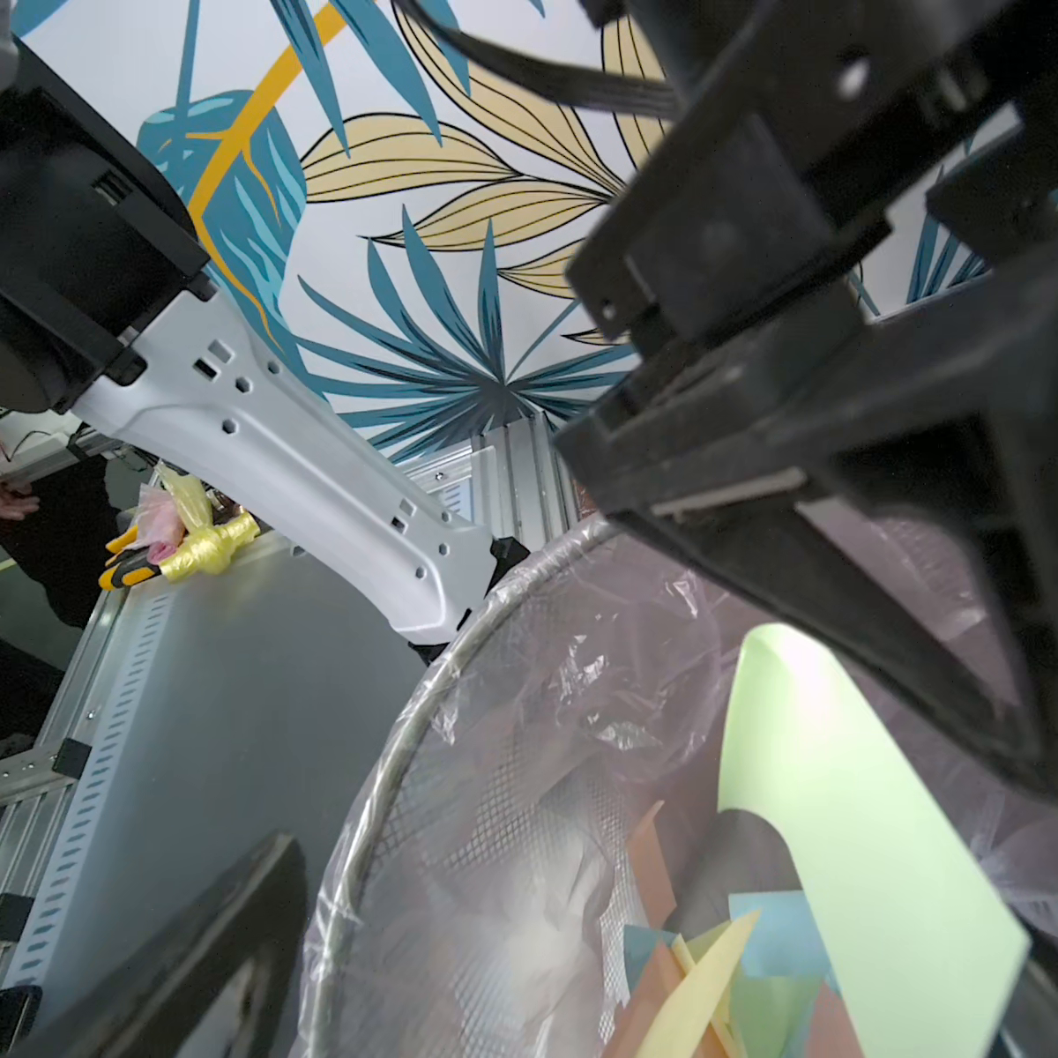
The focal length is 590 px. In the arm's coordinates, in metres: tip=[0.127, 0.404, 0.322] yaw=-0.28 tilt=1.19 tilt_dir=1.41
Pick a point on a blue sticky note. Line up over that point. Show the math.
Blue sticky note: pixel (782, 953)
Going straight down, the gripper lands at: (727, 982)
Gap right in the picture ≈ 0.021 m
Gap up in the picture ≈ 0.012 m
Picture right, in the arm's axes = (cos(yaw), sin(yaw)) = (cos(-0.28), sin(-0.28)) = (0.961, -0.276)
Picture up, in the arm's axes = (-sin(yaw), cos(yaw)) = (0.276, 0.961)
Move = gap right * picture right + gap up * picture up = 0.021 * (0.961, -0.276) + 0.012 * (0.276, 0.961) = (0.023, 0.006) m
New position = tip + move = (0.127, 0.404) + (0.023, 0.006) = (0.150, 0.410) m
Length of the move = sqrt(0.023^2 + 0.006^2) = 0.024 m
Lined up before moving (within 0.02 m)? 0.024 >= 0.02, so no
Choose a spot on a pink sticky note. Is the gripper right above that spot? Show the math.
Pink sticky note: pixel (646, 861)
Going straight down, the gripper lands at: (727, 982)
Gap right in the picture ≈ -0.037 m
Gap up in the picture ≈ 0.049 m
Picture right, in the arm's axes = (cos(yaw), sin(yaw)) = (cos(-0.28), sin(-0.28)) = (0.961, -0.276)
Picture up, in the arm's axes = (-sin(yaw), cos(yaw)) = (0.276, 0.961)
Move = gap right * picture right + gap up * picture up = -0.037 * (0.961, -0.276) + 0.049 * (0.276, 0.961) = (-0.022, 0.057) m
New position = tip + move = (0.127, 0.404) + (-0.022, 0.057) = (0.105, 0.461) m
Length of the move = sqrt((-0.022)^2 + 0.057^2) = 0.061 m
Lined up (within 0.02 m)? 0.061 >= 0.02, so no
